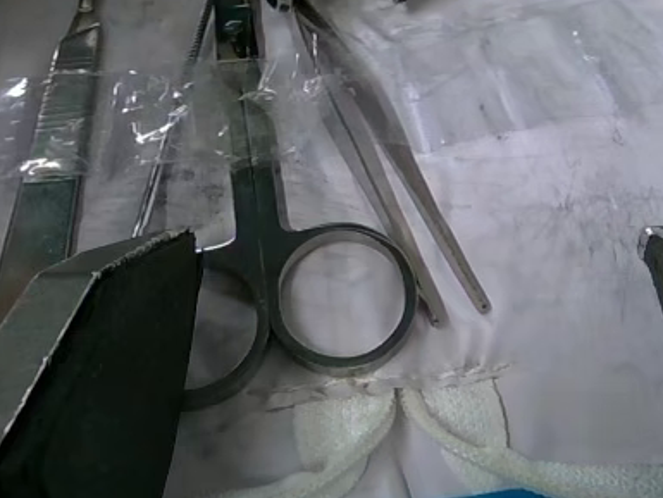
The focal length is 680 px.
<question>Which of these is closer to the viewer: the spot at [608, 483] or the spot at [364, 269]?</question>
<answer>The spot at [608, 483].</answer>
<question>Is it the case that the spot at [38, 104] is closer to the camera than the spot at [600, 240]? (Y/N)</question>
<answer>N.</answer>
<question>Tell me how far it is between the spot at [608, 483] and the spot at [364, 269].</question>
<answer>Approximately 4.6 cm.</answer>
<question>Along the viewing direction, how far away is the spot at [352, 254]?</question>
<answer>Approximately 11.0 cm.</answer>
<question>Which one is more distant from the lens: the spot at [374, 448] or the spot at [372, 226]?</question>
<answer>The spot at [372, 226].</answer>
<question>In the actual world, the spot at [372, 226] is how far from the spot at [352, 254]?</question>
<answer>Approximately 0.6 cm.</answer>
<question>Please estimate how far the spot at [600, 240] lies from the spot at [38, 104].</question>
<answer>Approximately 10.8 cm.</answer>
